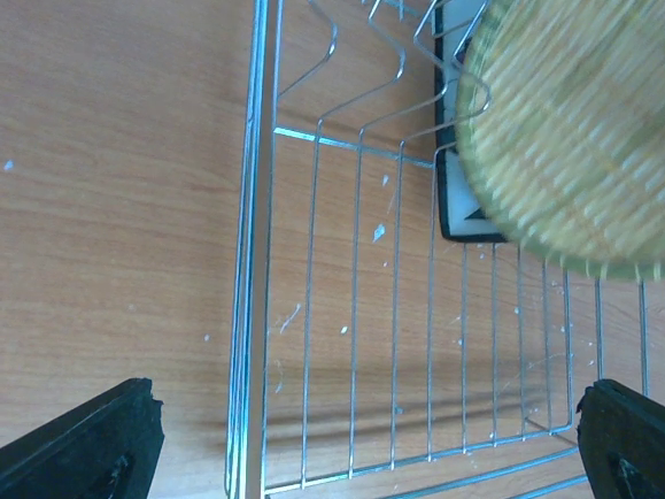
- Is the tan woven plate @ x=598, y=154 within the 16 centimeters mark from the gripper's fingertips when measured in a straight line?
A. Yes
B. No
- B. No
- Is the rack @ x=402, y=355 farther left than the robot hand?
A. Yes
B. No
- B. No
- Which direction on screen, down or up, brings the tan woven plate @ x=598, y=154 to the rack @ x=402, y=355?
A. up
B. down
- B. down
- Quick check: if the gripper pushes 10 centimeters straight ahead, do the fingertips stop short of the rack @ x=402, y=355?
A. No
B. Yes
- B. Yes
